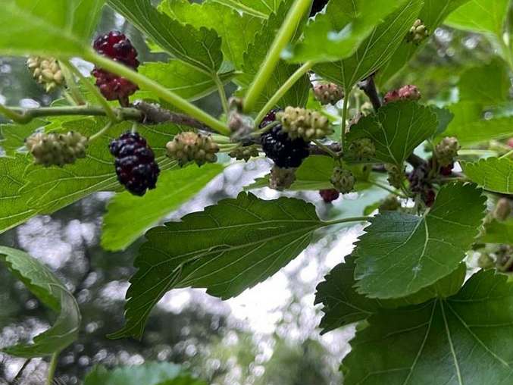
Would you mind estimating how wide the pale yellow-green berry at (x=57, y=148) is?
0.4in
In the real world, how wide is the dark purple mulberry at (x=135, y=163)?
0.5in
How far does the dark purple mulberry at (x=135, y=163) extend at its longest?
0.8in
Of the two, the pale yellow-green berry at (x=57, y=148) and the light green leaf at (x=217, y=251), which is closest to the camera?
A) the light green leaf B) the pale yellow-green berry
B
Work out how long the pale yellow-green berry at (x=57, y=148) is.
0.8in
